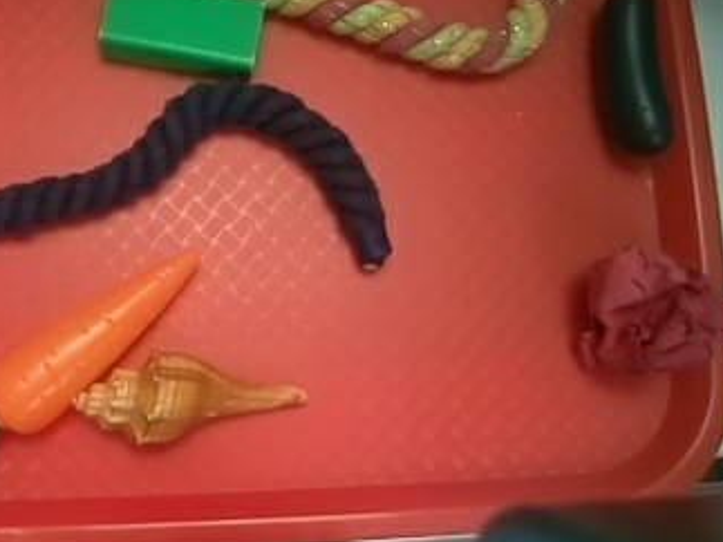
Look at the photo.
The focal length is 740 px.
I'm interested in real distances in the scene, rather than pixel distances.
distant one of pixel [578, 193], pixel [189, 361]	Pixel [578, 193]
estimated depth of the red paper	11.4 in
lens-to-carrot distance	9.7 in
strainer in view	No
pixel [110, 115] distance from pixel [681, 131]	9.1 in
